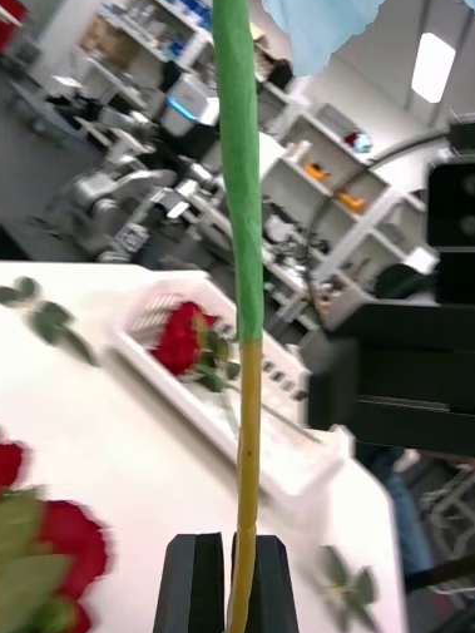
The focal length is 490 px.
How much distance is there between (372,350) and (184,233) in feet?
16.28

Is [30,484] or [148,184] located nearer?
[30,484]

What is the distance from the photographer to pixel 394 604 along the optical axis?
674 millimetres

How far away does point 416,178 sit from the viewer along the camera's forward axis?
533.1cm

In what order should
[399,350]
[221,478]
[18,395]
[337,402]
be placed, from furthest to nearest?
[221,478], [18,395], [399,350], [337,402]

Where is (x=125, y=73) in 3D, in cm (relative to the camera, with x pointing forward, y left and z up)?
(553.3, 128.3, 280.4)

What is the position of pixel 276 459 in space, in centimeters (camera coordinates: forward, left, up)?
(75.8, -5.9, -21.8)

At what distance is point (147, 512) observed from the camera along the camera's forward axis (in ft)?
1.59

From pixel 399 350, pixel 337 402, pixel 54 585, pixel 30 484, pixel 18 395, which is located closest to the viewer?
pixel 337 402

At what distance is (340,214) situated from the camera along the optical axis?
5532mm

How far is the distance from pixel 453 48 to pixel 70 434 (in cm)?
493.4

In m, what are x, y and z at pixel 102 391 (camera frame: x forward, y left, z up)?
(0.597, 0.164, -0.091)

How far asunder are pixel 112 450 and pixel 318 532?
13.28 inches

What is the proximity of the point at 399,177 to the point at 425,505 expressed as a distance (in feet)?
11.18

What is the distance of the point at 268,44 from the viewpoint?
5.39 metres

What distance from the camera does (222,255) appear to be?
386.9 centimetres

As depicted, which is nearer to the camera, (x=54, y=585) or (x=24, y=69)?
(x=54, y=585)

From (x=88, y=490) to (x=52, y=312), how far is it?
0.892 ft

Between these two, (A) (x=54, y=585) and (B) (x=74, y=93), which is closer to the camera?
(A) (x=54, y=585)

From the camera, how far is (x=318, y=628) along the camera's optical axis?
525mm

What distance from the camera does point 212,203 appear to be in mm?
3140

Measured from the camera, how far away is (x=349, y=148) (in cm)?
539.2

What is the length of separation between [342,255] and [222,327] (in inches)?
190.99
